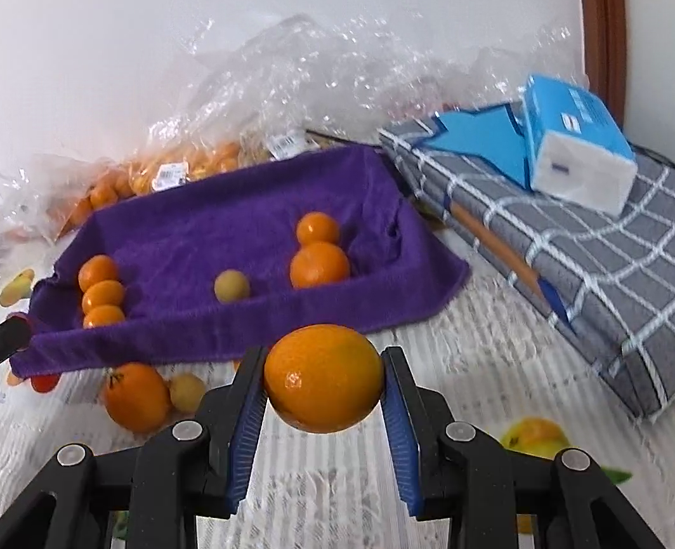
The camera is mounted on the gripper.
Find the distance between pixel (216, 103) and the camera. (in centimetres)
It's roughly 46.9 centimetres from the lens.
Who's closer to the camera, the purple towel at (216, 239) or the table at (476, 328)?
Should be the table.
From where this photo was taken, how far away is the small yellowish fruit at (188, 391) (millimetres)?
The depth is 211 millimetres.
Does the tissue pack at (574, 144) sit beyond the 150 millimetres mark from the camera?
Yes.
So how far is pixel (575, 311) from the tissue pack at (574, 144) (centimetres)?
They're about 13.4 centimetres apart.
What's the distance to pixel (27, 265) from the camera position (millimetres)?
About 406 millimetres from the camera.
